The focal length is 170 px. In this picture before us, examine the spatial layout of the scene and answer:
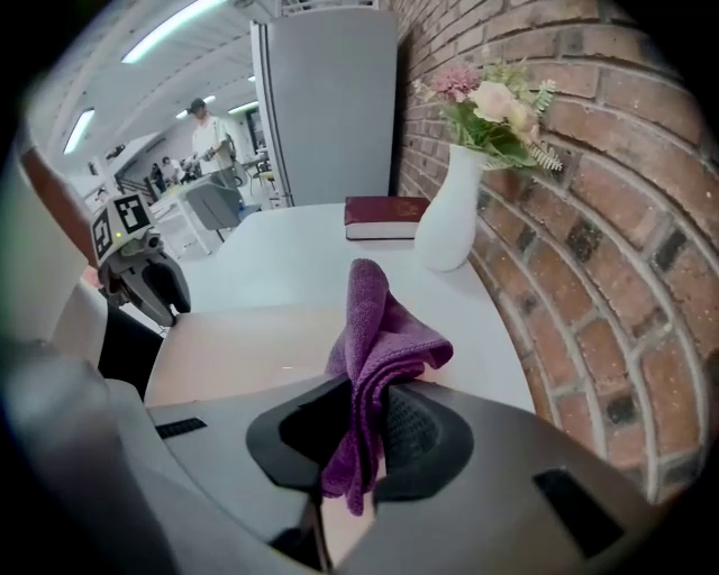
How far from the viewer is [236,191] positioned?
1.03 metres

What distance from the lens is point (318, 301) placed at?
0.885 ft

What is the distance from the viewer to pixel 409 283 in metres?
0.29

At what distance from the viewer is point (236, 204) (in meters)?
1.07

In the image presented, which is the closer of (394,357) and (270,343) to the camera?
(394,357)

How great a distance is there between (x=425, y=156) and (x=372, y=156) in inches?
11.70

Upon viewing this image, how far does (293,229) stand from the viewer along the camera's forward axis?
0.41 m

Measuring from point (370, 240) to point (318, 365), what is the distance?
275mm

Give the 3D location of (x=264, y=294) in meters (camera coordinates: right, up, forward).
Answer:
(-0.174, -0.013, 0.280)

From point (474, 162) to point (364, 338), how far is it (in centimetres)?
25.1

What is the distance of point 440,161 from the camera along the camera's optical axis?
0.40 metres

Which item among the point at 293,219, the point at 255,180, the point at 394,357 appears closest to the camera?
the point at 394,357

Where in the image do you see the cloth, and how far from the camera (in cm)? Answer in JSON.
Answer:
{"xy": [376, 327], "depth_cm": 11.2}

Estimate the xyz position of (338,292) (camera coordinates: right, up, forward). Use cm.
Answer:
(-3.8, -0.8, 28.0)

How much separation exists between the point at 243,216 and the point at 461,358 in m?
1.67

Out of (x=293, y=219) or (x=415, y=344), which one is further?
(x=293, y=219)

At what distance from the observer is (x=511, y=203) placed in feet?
0.67

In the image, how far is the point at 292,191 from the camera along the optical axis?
30.07 inches
